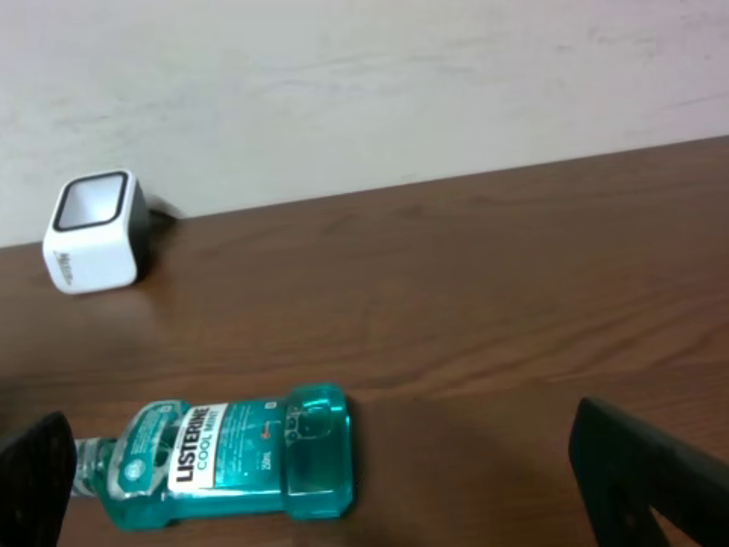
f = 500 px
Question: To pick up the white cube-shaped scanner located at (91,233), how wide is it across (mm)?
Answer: 104 mm

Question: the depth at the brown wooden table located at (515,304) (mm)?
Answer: 375 mm

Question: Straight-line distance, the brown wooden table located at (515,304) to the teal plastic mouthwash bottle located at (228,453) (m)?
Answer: 0.242 m

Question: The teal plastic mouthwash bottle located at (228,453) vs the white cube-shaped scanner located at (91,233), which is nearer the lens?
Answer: the teal plastic mouthwash bottle

